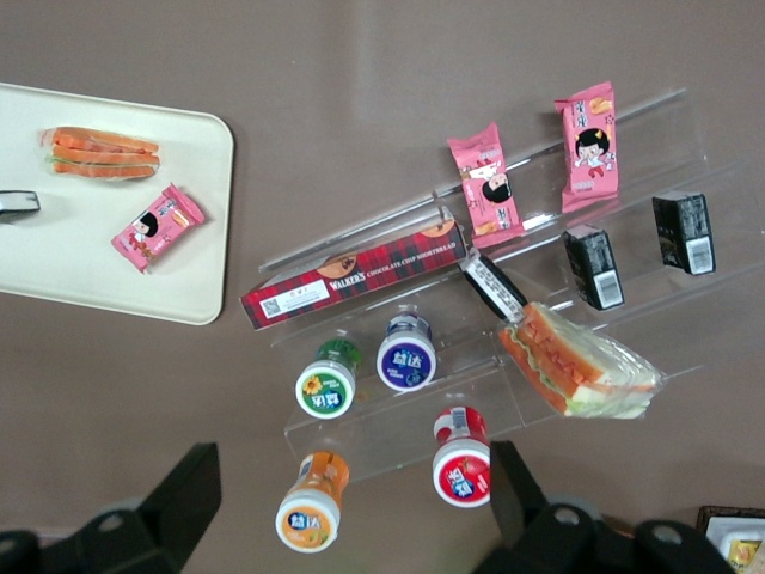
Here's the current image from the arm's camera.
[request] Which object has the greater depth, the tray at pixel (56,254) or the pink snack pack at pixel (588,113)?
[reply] tray
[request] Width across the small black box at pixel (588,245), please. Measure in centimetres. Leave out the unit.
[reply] 4
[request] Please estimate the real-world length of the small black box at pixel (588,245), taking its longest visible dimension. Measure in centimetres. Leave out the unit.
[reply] 8
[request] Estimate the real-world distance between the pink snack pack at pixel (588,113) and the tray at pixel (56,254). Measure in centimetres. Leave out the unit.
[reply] 67
